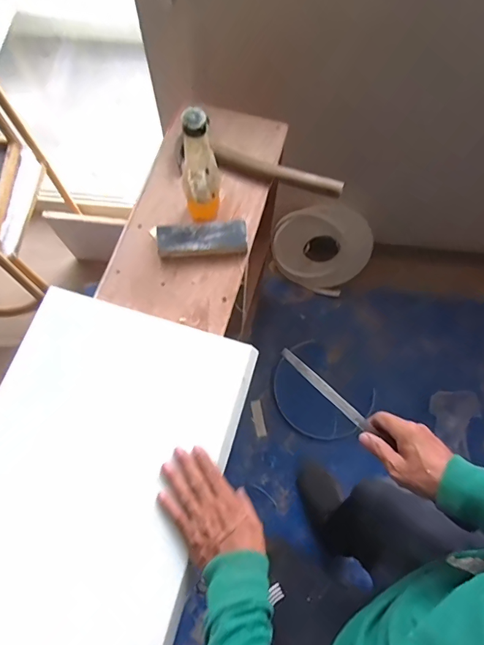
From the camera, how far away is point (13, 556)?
0.78m

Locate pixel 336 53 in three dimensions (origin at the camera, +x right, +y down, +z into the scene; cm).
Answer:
(27.3, -77.7, 119.1)

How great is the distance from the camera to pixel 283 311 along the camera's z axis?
59.30 inches

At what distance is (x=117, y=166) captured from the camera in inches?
68.42

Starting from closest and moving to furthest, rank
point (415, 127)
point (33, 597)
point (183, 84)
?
1. point (33, 597)
2. point (183, 84)
3. point (415, 127)

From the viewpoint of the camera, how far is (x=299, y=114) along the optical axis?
4.667 feet

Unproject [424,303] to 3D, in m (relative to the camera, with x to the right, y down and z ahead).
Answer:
(0.672, -0.071, 1.519)

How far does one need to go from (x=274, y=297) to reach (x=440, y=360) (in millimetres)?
643

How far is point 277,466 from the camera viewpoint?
4.338ft

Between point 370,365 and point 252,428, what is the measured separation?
1.718 feet

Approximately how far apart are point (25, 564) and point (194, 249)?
699 millimetres

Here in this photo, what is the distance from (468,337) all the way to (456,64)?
871 mm

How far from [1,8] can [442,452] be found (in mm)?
2391

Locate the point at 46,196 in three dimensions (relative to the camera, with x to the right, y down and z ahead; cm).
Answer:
(-69.0, -44.4, 145.6)

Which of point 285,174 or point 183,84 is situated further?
point 183,84

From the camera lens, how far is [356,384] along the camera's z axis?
1.58m

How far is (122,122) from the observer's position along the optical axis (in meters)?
1.72

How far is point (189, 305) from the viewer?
2.068ft

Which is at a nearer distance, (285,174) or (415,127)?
(285,174)

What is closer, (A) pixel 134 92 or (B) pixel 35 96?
(B) pixel 35 96

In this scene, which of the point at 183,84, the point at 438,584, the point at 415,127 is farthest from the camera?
the point at 415,127

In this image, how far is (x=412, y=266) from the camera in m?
1.51

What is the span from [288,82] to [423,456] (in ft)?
4.17
